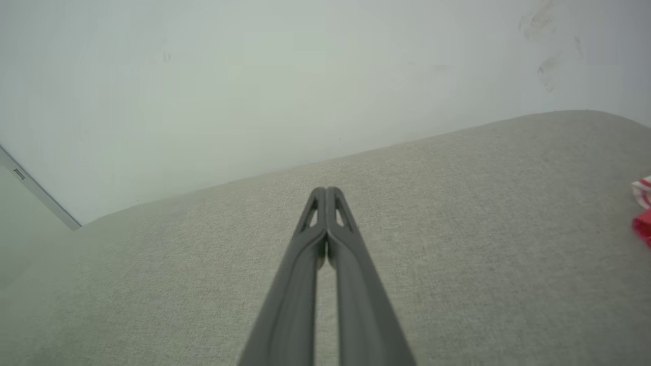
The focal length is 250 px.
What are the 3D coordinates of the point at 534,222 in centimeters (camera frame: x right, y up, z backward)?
(18.6, -3.8, -21.3)

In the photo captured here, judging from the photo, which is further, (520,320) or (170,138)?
(170,138)

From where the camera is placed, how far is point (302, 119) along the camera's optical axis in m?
0.58

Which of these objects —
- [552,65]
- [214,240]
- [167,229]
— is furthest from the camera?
[552,65]

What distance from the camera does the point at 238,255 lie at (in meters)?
0.29

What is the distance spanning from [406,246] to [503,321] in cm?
8.8

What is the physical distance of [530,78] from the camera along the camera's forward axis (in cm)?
48.6

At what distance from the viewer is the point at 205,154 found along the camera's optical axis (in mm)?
656

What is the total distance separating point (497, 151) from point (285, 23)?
16.97 inches

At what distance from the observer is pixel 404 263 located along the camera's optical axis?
218 mm

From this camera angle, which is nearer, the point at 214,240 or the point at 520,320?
the point at 520,320

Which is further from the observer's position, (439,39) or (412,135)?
(412,135)

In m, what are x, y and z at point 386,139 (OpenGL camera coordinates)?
(0.147, 0.095, -0.586)

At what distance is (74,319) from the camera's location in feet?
0.93

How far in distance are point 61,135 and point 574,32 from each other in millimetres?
1246

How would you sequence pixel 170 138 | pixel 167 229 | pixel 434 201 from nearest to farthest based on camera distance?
pixel 434 201, pixel 167 229, pixel 170 138

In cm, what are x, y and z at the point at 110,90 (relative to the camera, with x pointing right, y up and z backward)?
(-51.8, 21.6, -58.7)

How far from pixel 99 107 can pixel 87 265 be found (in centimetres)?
44.1

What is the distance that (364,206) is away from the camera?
29.5 centimetres

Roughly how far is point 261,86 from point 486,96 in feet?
1.57

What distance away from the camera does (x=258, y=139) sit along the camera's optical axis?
2.018ft

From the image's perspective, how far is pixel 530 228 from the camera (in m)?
0.21

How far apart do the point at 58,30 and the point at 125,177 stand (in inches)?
15.37
